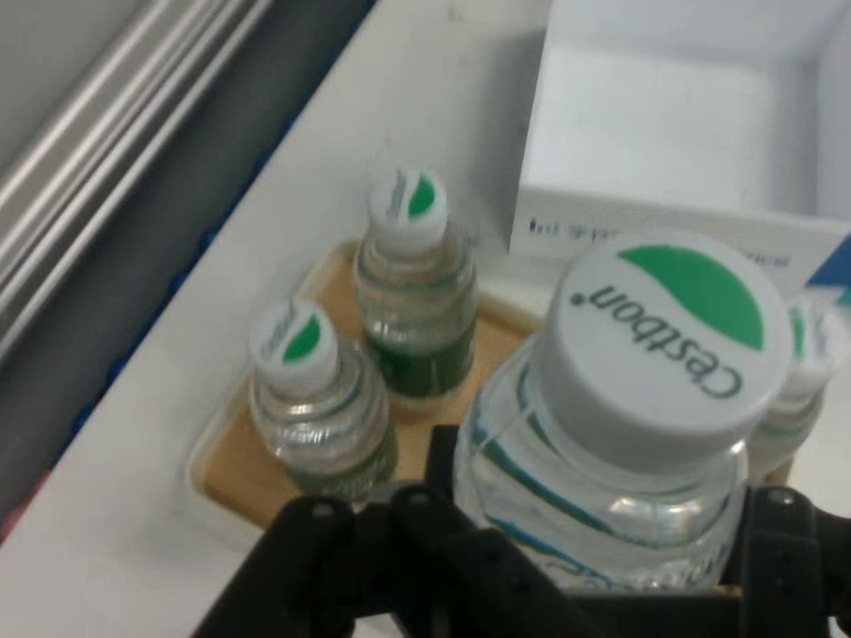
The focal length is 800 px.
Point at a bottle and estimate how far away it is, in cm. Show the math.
Location: (321, 408)
Edge pixels: (266, 445), (369, 360)
Size in pixels = sqrt((369 - 266)^2 + (445 - 360)^2) = 134 px
Actual size ≈ 5.5 cm
Depth = focal length * actual size / size in pixels = 800 * 5.5 / 134 = 32.8 cm
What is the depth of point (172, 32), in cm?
58.4
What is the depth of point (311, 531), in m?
0.12
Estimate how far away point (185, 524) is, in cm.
45.1
